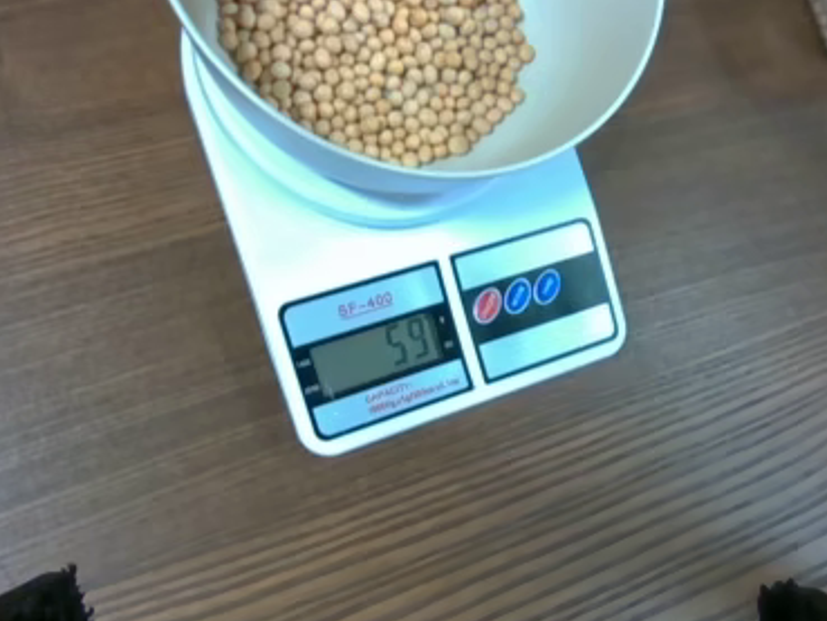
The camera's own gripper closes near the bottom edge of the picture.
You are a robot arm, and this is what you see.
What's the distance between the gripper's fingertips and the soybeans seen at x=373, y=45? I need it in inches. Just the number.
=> 9.0
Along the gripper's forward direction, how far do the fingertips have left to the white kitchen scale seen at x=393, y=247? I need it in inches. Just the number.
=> 8.3
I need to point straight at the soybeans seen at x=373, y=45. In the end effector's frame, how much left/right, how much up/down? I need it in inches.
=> left: 1.0, then up: 2.3
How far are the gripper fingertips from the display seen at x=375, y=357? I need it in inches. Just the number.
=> 7.8
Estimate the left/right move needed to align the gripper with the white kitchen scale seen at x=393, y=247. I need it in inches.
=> left: 0.7
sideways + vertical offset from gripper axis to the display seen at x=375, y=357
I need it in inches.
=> left: 1.0, then down: 2.1
